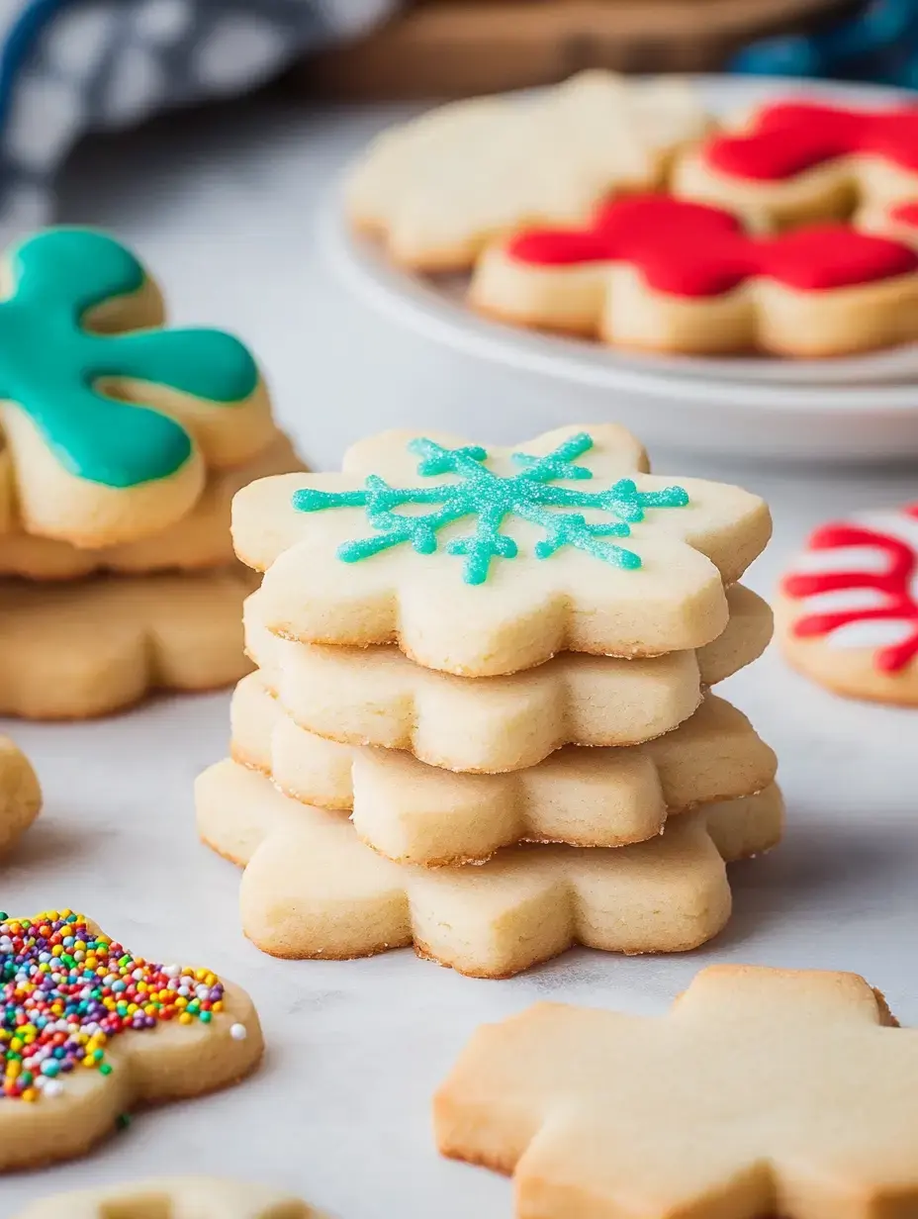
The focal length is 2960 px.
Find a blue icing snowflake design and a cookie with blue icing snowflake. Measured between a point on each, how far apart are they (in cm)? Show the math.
Blue icing snowflake design: at (494, 509), depth ≈ 41.6 cm
Cookie with blue icing snowflake: at (497, 549), depth ≈ 40.6 cm
Difference in the image plane ≈ 0.6 cm
Depth difference = 41.6 − 40.6 = 1.0 cm
Total distance = √(difference in the image plane² + depth difference²) = √(0.6² + 1.0²) = 1.2 cm
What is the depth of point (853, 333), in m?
0.554
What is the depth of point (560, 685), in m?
0.401
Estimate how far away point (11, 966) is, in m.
0.389
